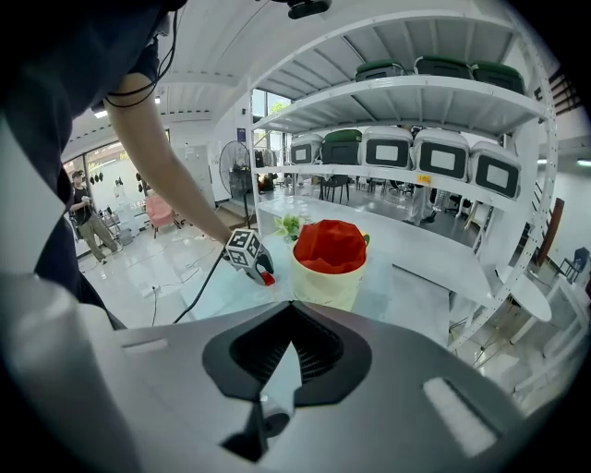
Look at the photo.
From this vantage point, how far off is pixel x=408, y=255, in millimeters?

about 615 mm

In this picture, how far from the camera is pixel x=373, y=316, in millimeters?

about 331 mm

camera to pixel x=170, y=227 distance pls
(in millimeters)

about 2676 mm

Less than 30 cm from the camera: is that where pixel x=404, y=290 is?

no

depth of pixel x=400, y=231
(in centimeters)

about 85.8 cm

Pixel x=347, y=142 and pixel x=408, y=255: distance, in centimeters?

about 75.9 cm

